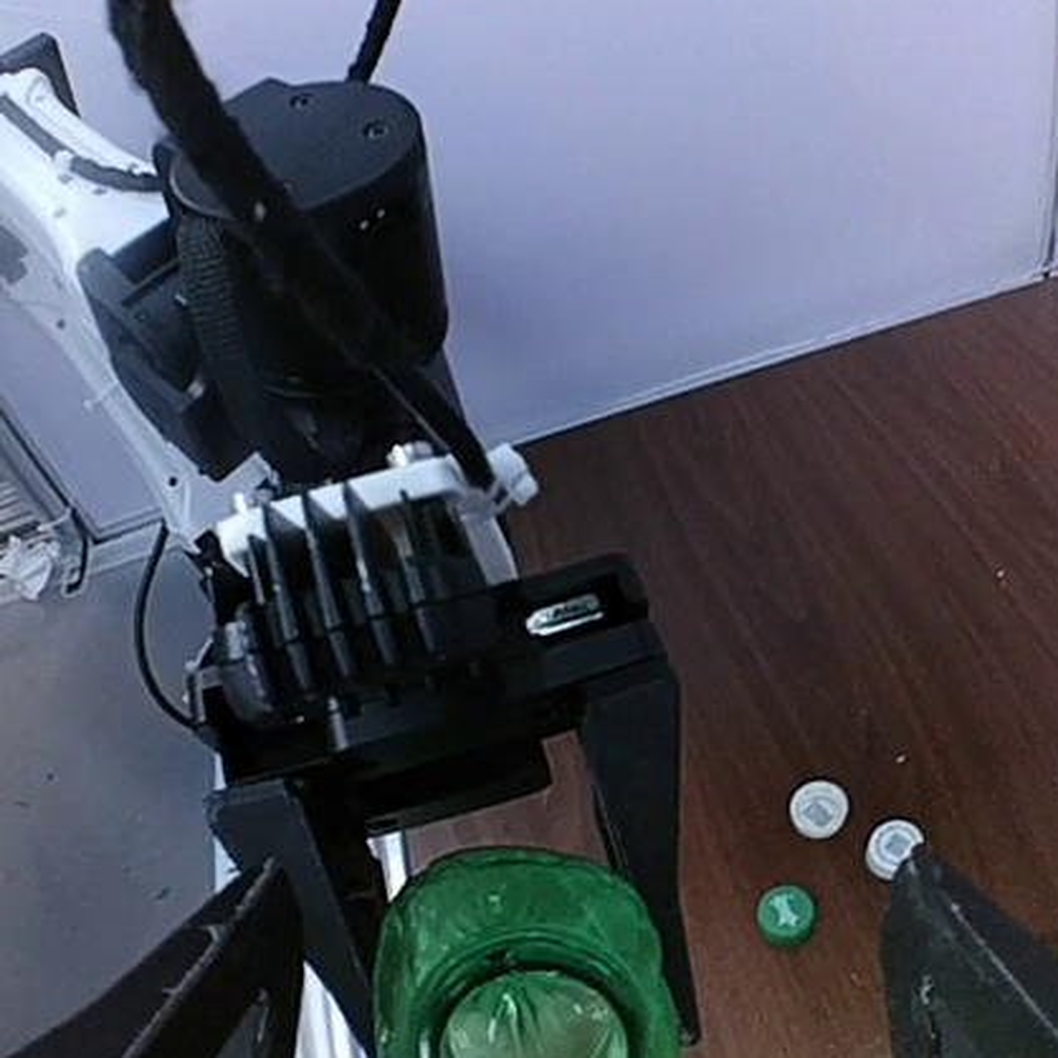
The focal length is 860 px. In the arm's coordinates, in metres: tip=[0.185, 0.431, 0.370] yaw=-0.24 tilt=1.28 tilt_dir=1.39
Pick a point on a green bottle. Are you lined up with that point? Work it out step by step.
Green bottle: pixel (520, 960)
Spot straight below the gripper: (638, 986)
Error right in the picture: about -0.019 m
Error up in the picture: about 0.005 m
Picture right, in the arm's axes = (cos(yaw), sin(yaw)) = (cos(-0.24), sin(-0.24)) = (0.971, -0.238)
Picture up, in the arm's axes = (-sin(yaw), cos(yaw)) = (0.238, 0.971)
Move = error right * picture right + error up * picture up = -0.019 * (0.971, -0.238) + 0.005 * (0.238, 0.971) = (-0.017, 0.009) m
Goal = tip + move = (0.185, 0.431) + (-0.017, 0.009) = (0.168, 0.440) m
Length of the move = sqrt((-0.017)^2 + 0.009^2) = 0.019 m
Lined up (within 0.02 m)? 0.019 < 0.02, so yes
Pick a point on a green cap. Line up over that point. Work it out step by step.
Green cap: pixel (788, 904)
Spot straight below the gripper: (638, 986)
Error right in the picture: about 0.035 m
Error up in the picture: about 0.113 m
Picture right, in the arm's axes = (cos(yaw), sin(yaw)) = (cos(-0.24), sin(-0.24)) = (0.971, -0.238)
Picture up, in the arm's axes = (-sin(yaw), cos(yaw)) = (0.238, 0.971)
Move = error right * picture right + error up * picture up = 0.035 * (0.971, -0.238) + 0.113 * (0.238, 0.971) = (0.061, 0.101) m
Goal = tip + move = (0.185, 0.431) + (0.061, 0.101) = (0.246, 0.532) m
Length of the move = sqrt(0.061^2 + 0.101^2) = 0.118 m
Lined up before the move (within 0.02 m)? 0.118 >= 0.02, so no
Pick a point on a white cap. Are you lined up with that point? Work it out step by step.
White cap: pixel (816, 803)
Spot straight below the gripper: (638, 986)
Error right in the picture: about 0.058 m
Error up in the picture: about 0.172 m
Picture right, in the arm's axes = (cos(yaw), sin(yaw)) = (cos(-0.24), sin(-0.24)) = (0.971, -0.238)
Picture up, in the arm's axes = (-sin(yaw), cos(yaw)) = (0.238, 0.971)
Move = error right * picture right + error up * picture up = 0.058 * (0.971, -0.238) + 0.172 * (0.238, 0.971) = (0.097, 0.153) m
Goal = tip + move = (0.185, 0.431) + (0.097, 0.153) = (0.282, 0.584) m
Length of the move = sqrt(0.097^2 + 0.153^2) = 0.181 m
Lined up (within 0.02 m)? 0.181 >= 0.02, so no
